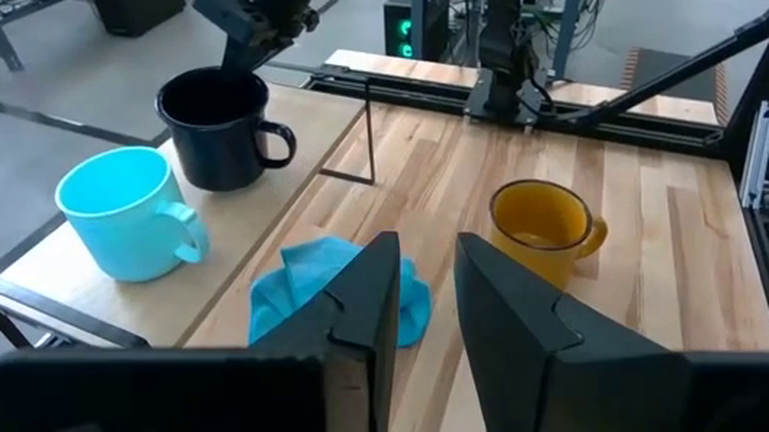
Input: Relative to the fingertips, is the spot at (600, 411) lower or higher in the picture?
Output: The spot at (600, 411) is lower in the picture.
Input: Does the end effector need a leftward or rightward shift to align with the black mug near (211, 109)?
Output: I'm going with left.
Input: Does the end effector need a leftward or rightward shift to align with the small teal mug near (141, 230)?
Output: I'm going with left.
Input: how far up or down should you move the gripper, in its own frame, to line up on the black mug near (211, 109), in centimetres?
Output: It's 4.6 cm down.
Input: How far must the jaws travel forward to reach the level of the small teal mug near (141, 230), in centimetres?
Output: Something like 23.0 cm.
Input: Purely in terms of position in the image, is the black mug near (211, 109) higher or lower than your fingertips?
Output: The black mug near (211, 109) is higher in the image.
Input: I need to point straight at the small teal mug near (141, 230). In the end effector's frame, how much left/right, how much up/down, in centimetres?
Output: Shift 20.5 cm left and 11.0 cm down.
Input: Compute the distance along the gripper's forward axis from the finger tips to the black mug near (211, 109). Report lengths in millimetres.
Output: It's 372 mm.
